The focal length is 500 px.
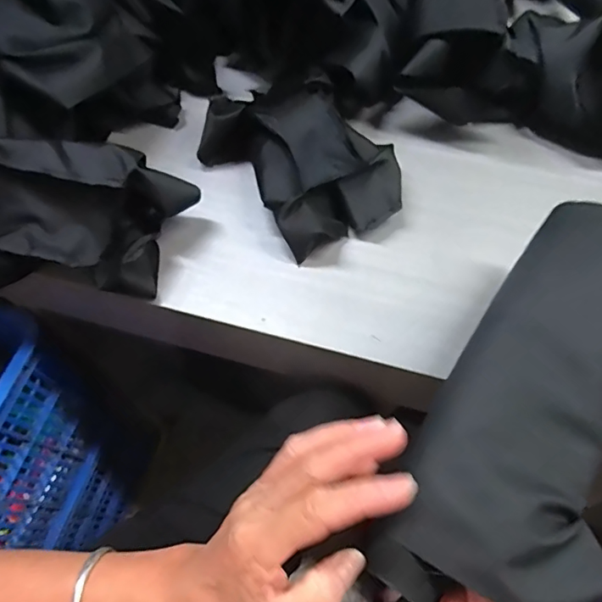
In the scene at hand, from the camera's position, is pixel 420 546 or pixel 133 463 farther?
pixel 133 463

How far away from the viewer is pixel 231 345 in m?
0.59

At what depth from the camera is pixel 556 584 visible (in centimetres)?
28.4

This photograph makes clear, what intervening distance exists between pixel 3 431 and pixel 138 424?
33.1 cm

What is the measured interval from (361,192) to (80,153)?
265 mm

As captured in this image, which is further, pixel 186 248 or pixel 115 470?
pixel 115 470

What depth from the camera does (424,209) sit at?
522mm

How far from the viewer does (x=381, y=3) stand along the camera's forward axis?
54.6 cm

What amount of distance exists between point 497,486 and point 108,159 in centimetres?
40.9

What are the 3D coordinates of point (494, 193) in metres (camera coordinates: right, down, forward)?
(0.205, -0.114, 0.528)

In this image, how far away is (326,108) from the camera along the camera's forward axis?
1.756ft

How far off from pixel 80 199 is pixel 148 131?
151mm

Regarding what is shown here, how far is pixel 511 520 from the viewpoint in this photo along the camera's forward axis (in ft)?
0.95

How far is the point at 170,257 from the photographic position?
503 millimetres

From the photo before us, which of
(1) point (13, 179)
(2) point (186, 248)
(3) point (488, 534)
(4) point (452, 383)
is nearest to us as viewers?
(3) point (488, 534)

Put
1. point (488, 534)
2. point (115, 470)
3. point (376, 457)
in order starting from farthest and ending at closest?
point (115, 470) → point (488, 534) → point (376, 457)

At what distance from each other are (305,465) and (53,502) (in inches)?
26.83

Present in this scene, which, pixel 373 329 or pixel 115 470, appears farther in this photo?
pixel 115 470

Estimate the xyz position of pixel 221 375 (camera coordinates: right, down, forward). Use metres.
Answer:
(-0.161, 0.151, 1.014)

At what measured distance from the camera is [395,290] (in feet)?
1.60

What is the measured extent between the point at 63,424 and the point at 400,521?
647 mm

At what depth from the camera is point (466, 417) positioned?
0.32 metres

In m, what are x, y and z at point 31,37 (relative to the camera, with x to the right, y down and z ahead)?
(-0.242, -0.237, 0.448)
